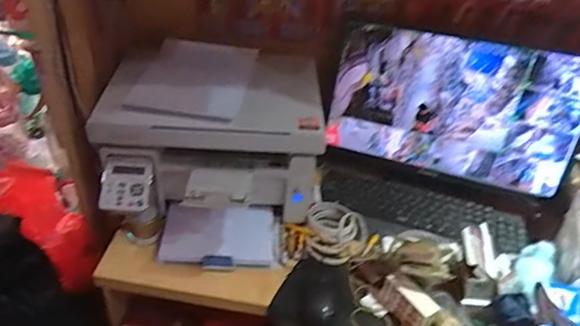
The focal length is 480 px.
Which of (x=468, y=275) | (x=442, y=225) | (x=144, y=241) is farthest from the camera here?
(x=442, y=225)

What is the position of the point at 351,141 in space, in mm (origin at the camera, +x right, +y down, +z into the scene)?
(133, -46, 1060)

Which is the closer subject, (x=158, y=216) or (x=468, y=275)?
(x=468, y=275)

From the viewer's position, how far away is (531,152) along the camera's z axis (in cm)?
98.7

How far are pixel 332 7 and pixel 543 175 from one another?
54.7cm

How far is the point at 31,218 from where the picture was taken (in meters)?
0.97

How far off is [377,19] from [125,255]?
716 millimetres

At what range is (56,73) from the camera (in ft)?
3.07

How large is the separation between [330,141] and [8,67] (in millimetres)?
735

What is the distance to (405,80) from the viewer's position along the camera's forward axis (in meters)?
1.01

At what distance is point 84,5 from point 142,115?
24.2cm

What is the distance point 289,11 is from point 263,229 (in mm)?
478

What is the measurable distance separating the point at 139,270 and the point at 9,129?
472 millimetres

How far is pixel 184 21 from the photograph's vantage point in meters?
1.06

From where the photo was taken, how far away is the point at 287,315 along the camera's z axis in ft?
2.63

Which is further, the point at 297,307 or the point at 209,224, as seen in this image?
the point at 209,224

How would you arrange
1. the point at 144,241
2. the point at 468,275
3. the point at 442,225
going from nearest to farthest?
1. the point at 468,275
2. the point at 144,241
3. the point at 442,225

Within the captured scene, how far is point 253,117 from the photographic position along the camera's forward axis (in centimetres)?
81.1

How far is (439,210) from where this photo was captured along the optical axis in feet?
3.27

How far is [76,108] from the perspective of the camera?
1.00 meters

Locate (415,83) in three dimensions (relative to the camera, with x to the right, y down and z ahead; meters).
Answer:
(0.254, -0.162, 1.005)

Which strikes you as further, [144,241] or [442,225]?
[442,225]

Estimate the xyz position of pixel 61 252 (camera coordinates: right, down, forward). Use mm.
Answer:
(-471, 183, 939)
